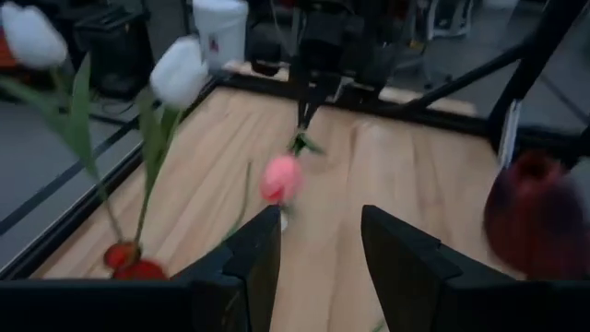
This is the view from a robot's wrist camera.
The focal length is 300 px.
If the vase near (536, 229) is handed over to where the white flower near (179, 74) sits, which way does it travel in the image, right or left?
left

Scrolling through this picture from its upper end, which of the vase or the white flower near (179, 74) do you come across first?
the white flower

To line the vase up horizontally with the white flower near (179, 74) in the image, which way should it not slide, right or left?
right

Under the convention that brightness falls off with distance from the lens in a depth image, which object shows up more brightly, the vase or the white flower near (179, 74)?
the vase

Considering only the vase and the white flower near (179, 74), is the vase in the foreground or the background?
the foreground

